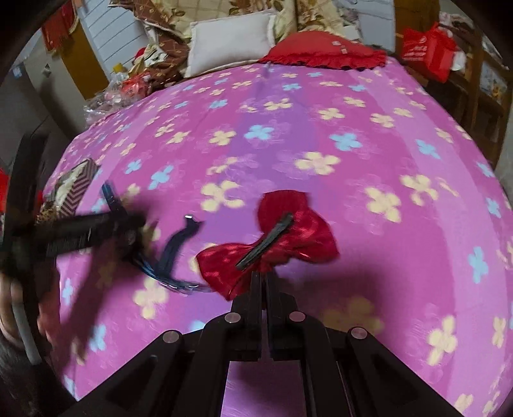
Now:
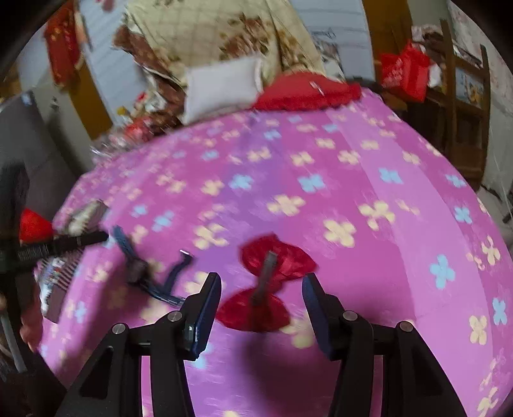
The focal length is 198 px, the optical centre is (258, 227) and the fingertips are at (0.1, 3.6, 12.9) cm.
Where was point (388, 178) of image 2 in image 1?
[426, 151]
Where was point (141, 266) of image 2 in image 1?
[133, 235]
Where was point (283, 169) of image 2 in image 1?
[309, 122]
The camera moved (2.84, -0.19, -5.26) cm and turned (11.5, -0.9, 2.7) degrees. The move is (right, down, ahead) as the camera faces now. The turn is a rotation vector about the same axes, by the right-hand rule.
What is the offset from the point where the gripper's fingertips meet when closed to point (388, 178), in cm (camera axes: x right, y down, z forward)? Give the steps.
Match in image 1: (426, 151)
Lens distortion: too large to triangulate
Depth ≈ 24.6 cm
Right of the camera ≈ 19.7 cm
Down from the camera ≈ -7.4 cm
Offset = (right, down, depth) - fingertips = (19.7, -7.4, 24.6) - (0.1, 3.6, 12.9) = (19.6, -11.0, 11.7) cm
Between the fingers? no
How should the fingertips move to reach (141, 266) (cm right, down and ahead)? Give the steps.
Match in image 1: (133, 235)
Lens distortion: too large to triangulate
Depth ≈ 23.3 cm
Right of the camera ≈ -15.9 cm
Down from the camera ≈ 5.2 cm
Offset = (right, down, depth) - fingertips = (-15.9, 5.2, 23.3) - (0.1, 3.6, 12.9) = (-16.0, 1.6, 10.4) cm
Between the fingers? no
